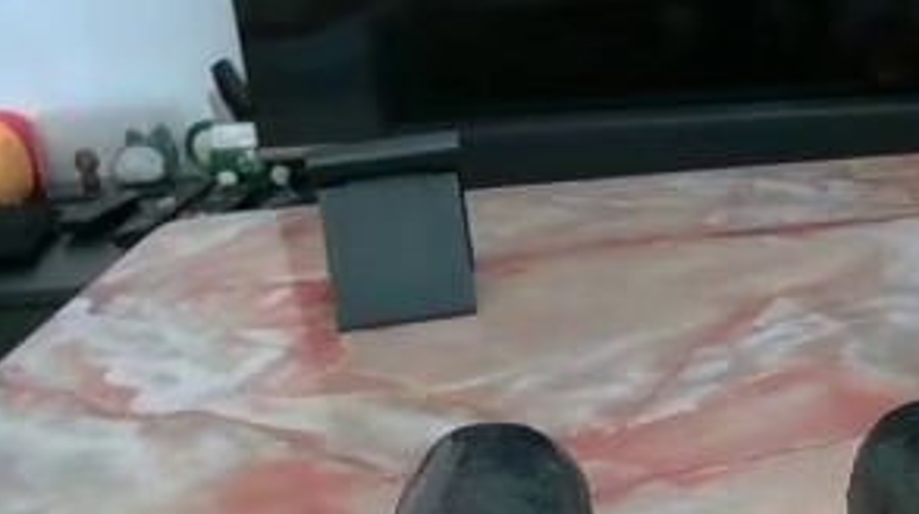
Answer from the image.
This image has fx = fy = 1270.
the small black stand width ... 6.3 cm.
